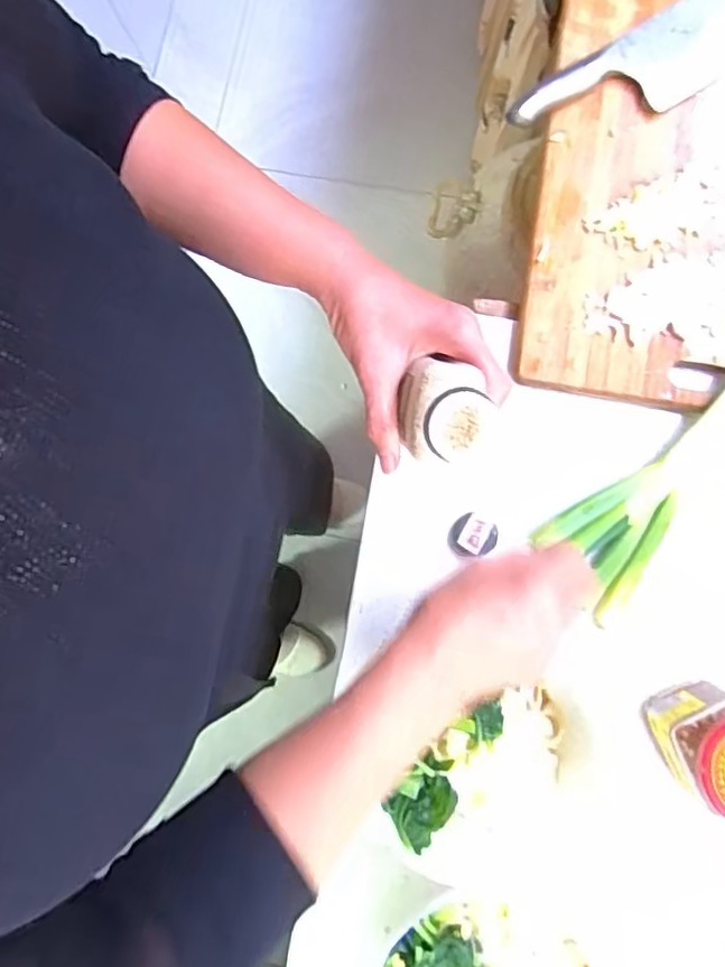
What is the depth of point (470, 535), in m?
0.557
